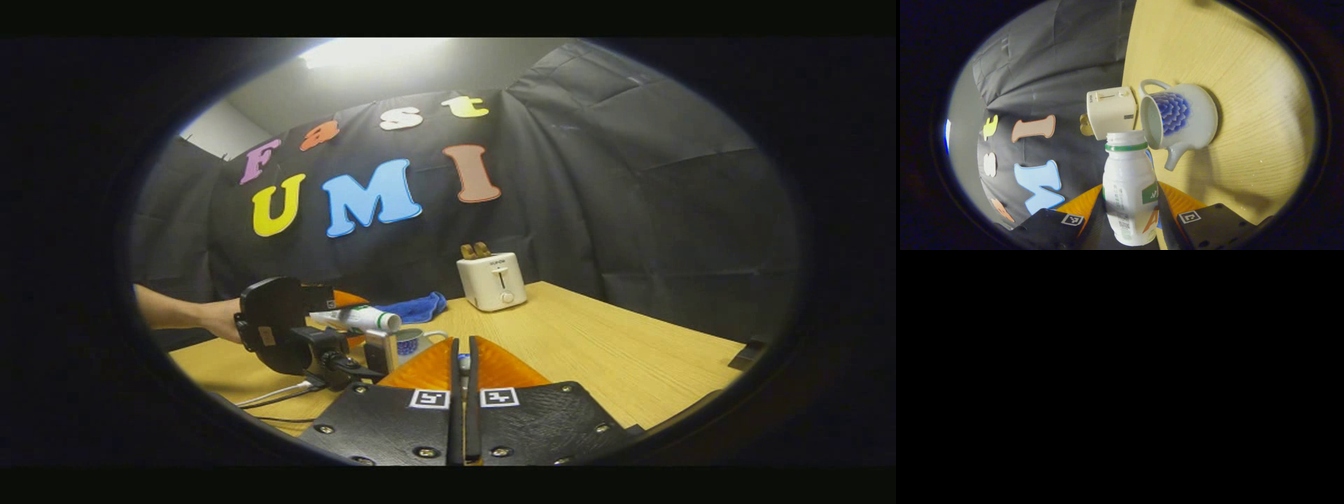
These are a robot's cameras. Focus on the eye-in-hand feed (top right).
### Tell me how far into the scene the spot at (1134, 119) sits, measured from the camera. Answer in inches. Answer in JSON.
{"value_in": 16.0}

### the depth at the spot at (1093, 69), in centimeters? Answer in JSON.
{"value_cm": 62.6}

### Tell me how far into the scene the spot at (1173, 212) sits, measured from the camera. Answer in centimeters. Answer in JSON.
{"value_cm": 6.6}

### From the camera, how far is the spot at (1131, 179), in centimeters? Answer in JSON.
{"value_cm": 9.4}

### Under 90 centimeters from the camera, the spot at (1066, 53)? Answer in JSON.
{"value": true}

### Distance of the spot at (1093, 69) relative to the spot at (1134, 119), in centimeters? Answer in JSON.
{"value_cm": 46.2}

